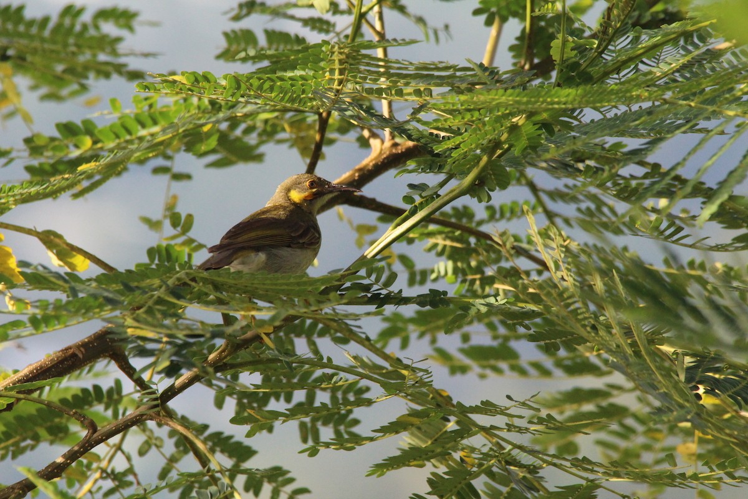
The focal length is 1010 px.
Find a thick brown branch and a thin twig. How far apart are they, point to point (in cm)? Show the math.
Thick brown branch: at (381, 162), depth ≈ 61.8 cm
Thin twig: at (436, 221), depth ≈ 60.5 cm
Difference across the image ≈ 4.9 cm
Depth difference = 61.8 − 60.5 = 1.3 cm
Distance = √(difference across the image² + depth difference²) = √(4.9² + 1.3²) = 5.1 cm
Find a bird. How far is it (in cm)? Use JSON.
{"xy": [278, 231], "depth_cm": 69.8}
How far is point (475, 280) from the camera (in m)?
0.642
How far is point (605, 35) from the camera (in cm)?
46.1
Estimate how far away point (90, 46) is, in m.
0.629
